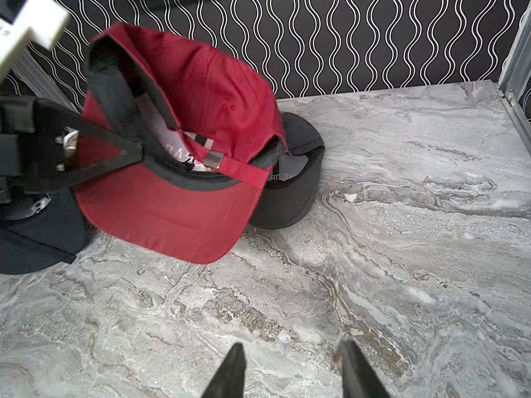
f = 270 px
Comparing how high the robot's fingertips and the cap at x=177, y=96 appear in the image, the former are lower.
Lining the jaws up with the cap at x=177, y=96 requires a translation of 5.4in left and 2.1in up.
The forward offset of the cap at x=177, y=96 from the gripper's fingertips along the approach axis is 10.3in.
